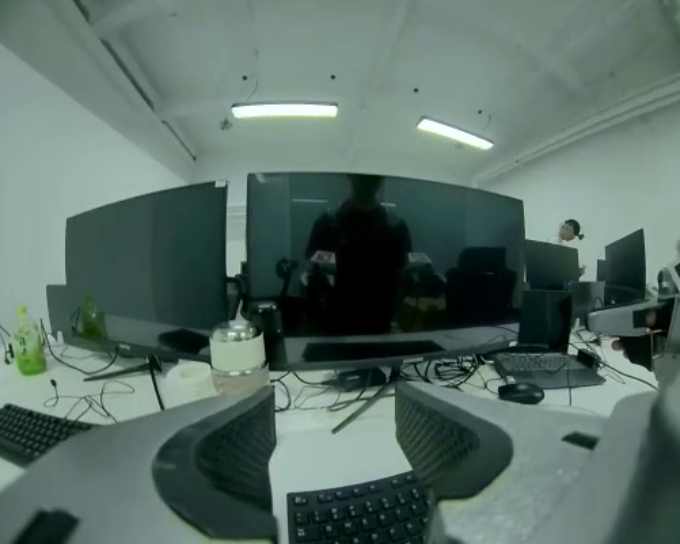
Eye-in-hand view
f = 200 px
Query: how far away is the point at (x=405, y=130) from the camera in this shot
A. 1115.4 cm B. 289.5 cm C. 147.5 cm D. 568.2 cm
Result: B
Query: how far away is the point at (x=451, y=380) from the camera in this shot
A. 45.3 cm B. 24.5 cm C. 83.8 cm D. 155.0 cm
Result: A
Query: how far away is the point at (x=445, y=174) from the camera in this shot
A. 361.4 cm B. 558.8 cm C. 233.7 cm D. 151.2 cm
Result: A
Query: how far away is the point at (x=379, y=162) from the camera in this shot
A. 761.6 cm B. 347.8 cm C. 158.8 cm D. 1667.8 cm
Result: B
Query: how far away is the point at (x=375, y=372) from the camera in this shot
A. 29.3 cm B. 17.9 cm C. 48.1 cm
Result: C
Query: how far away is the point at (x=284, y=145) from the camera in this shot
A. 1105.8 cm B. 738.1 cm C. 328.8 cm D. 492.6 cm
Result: C
